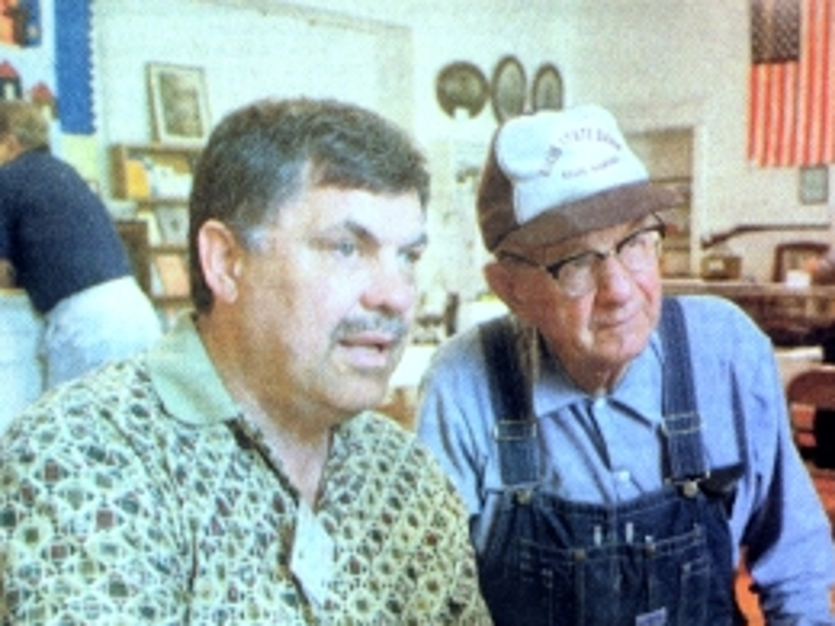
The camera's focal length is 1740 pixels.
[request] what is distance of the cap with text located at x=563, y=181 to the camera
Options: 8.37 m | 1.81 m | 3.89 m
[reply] 1.81 m
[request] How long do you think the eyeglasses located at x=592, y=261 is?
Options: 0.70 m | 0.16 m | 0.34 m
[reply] 0.16 m
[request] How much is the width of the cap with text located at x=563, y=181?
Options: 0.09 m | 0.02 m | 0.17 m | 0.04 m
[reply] 0.17 m
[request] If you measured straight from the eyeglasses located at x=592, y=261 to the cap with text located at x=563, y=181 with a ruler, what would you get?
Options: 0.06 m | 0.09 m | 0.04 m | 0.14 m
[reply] 0.09 m
